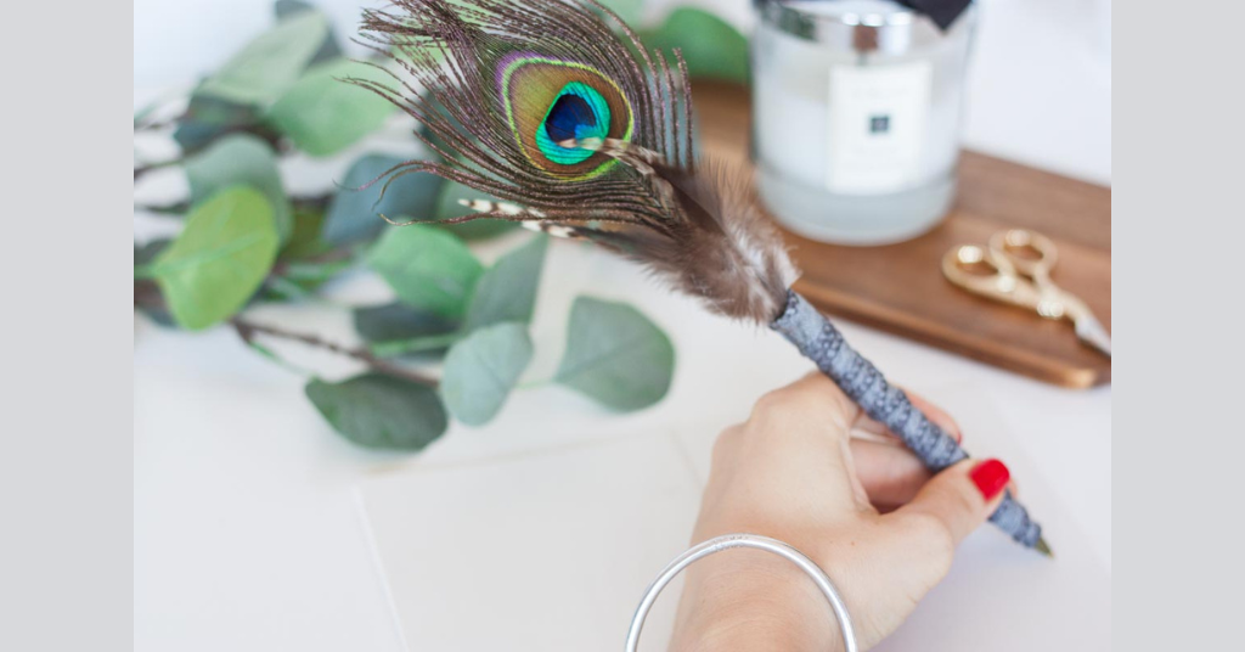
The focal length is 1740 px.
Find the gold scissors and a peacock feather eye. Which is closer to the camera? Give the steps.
Gold scissors: at (1014, 282), depth ~ 83.0 cm
Peacock feather eye: at (562, 112), depth ~ 60.2 cm
Depths: 60.2 < 83.0
Closer: peacock feather eye
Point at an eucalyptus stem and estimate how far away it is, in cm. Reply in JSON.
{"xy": [333, 347], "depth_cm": 77.5}
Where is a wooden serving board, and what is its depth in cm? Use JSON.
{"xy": [919, 273], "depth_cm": 84.9}
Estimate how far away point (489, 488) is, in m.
0.743
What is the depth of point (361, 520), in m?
0.732
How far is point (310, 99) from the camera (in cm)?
83.1
